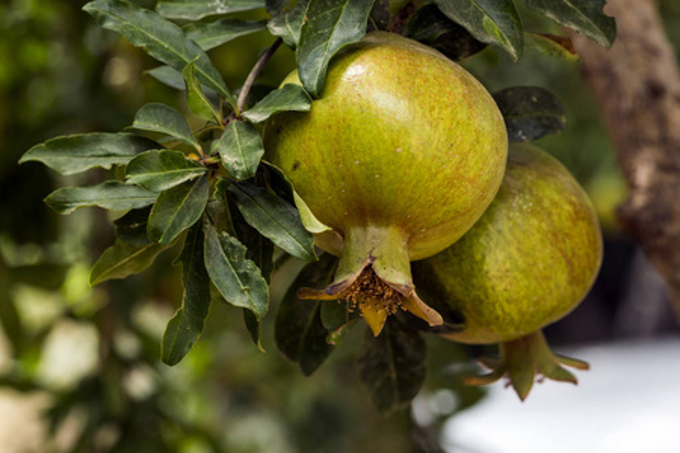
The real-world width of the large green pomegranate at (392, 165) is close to 3.1 inches.
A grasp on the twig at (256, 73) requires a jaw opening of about 0.1 inches.
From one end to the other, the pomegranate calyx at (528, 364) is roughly 1.9 inches.
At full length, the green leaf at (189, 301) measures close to 1.9 inches.
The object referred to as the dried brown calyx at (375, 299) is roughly 1.9 inches long.
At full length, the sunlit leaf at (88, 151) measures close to 1.9 inches.
